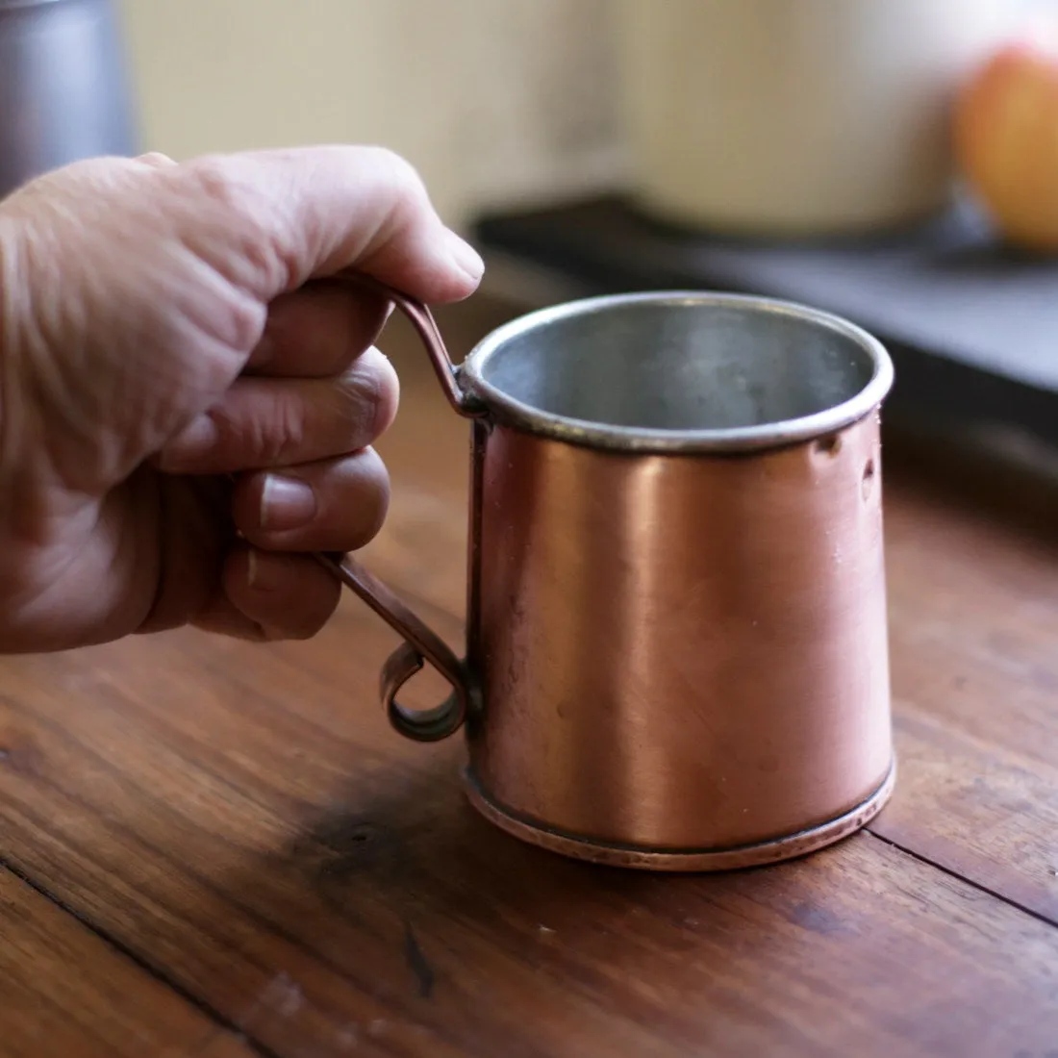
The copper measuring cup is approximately 98 mm in width.
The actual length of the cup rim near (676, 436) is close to 76 mm.
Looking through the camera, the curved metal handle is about 430 mm away.
